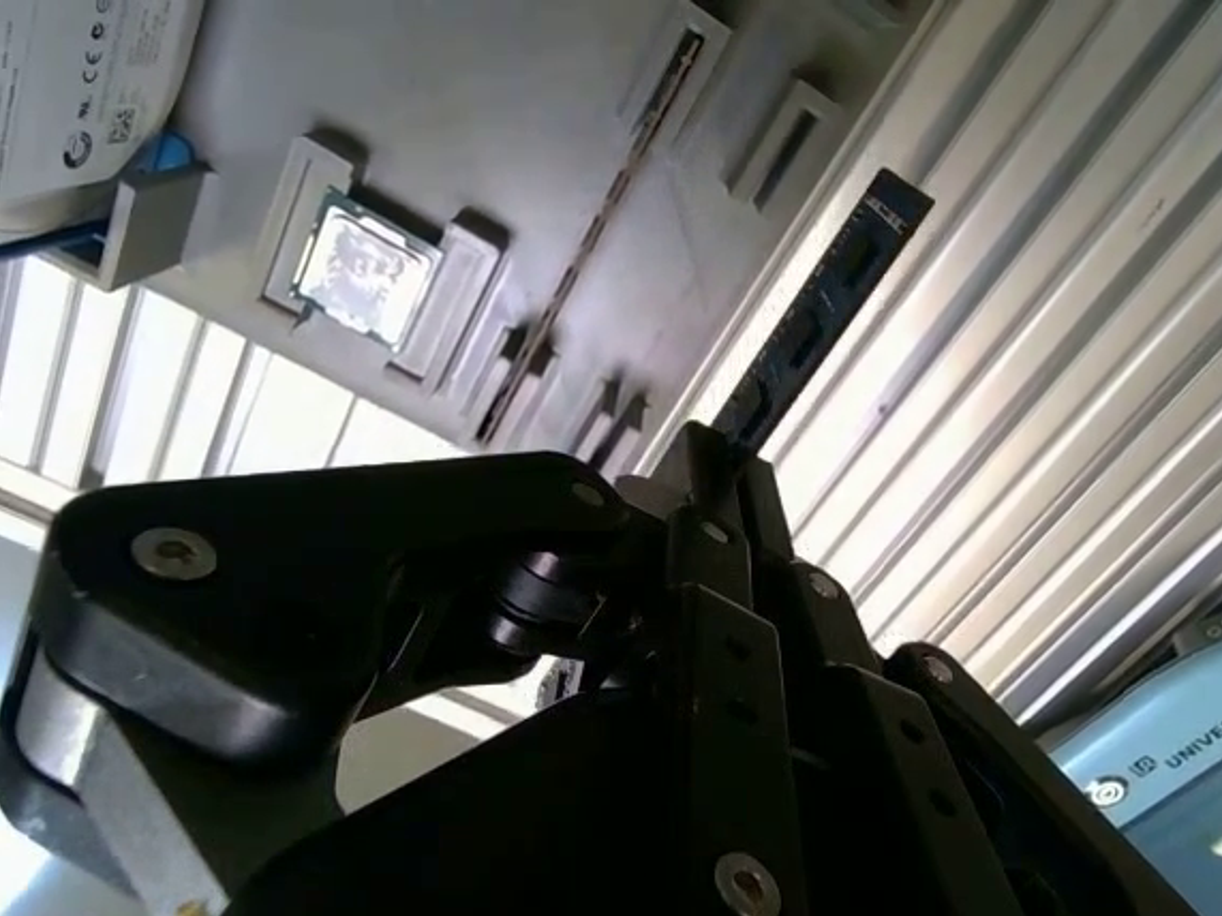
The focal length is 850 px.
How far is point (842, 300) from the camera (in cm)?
14.0
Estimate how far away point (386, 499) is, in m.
0.09
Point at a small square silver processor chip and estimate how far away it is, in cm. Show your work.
Pixel: (367, 272)
Edge pixels: (309, 243), (422, 300)
Apparent size = sqrt((422 - 309)^2 + (300 - 243)^2) = 127 px
Actual size: about 3.6 cm
Distance from the camera = focal length * actual size / apparent size = 850 * 3.6 / 127 = 24.1 cm
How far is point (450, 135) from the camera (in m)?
0.25
